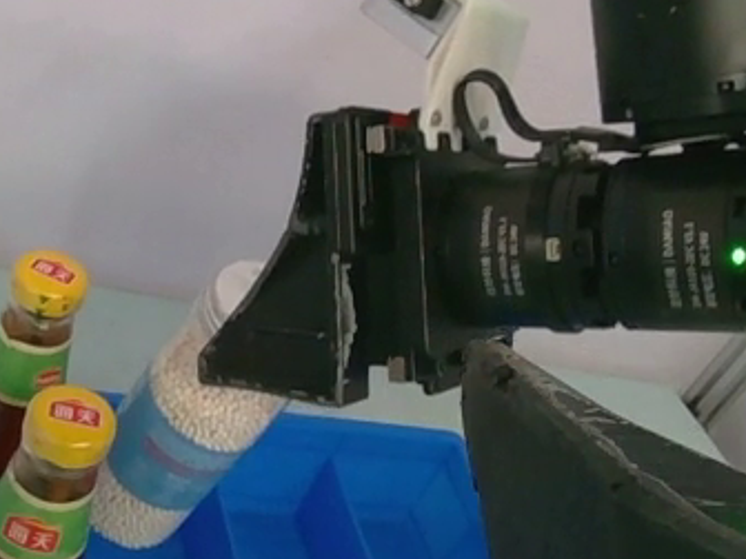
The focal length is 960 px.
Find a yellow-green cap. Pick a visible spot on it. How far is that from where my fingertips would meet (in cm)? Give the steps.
Where the fingertips would meet: at (223, 368), depth: about 14.9 cm
Yellow-green cap: at (67, 429), depth: about 34.4 cm
Forward = object depth - fingertip depth = 34.4 - 14.9 = 19.5 cm
Right of the fingertips: about -5.8 cm
Down from the fingertips: about 4.5 cm
Distance = sqrt(forward^2 + right^2 + down^2) = sqrt(19.5^2 + (-5.8)^2 + 4.5^2) = 20.8 cm
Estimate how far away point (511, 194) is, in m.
0.315
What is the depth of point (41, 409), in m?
0.347
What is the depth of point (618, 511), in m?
0.091
